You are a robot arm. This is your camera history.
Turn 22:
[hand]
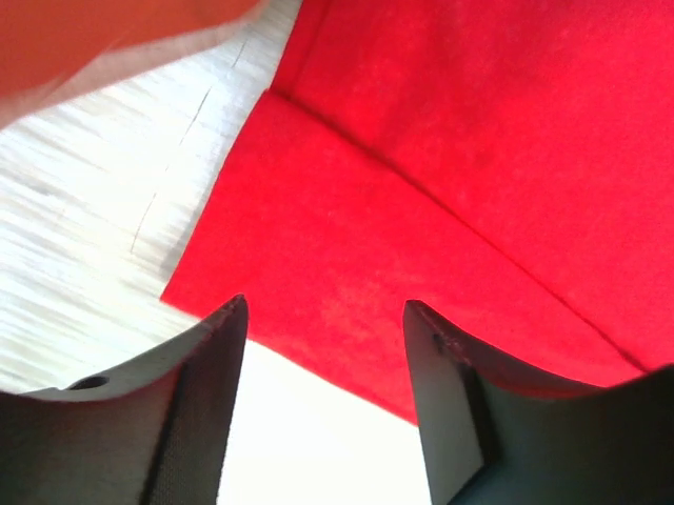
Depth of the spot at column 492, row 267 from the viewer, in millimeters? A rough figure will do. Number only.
203
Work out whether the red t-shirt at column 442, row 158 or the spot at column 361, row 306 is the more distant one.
spot at column 361, row 306
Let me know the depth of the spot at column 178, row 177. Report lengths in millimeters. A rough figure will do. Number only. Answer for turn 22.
198
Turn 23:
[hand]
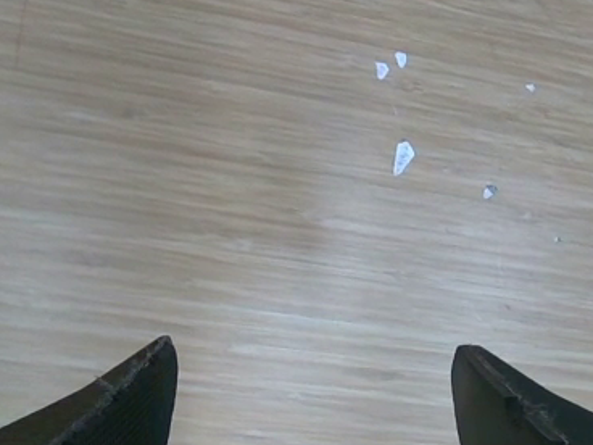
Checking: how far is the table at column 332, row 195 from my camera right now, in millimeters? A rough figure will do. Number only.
304
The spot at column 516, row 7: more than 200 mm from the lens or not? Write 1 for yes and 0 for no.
1
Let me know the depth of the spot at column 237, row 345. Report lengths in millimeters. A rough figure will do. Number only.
308
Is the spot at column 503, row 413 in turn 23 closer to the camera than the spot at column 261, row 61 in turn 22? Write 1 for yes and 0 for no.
1
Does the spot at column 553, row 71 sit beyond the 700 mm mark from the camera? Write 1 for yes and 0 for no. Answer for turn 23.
0
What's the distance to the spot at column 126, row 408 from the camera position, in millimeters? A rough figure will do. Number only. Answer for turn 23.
108
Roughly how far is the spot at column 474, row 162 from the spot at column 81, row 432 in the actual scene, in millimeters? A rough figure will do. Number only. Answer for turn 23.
255
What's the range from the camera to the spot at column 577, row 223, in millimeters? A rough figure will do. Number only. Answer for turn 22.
188
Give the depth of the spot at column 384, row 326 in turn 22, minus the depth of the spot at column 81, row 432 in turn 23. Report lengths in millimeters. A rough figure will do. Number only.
139
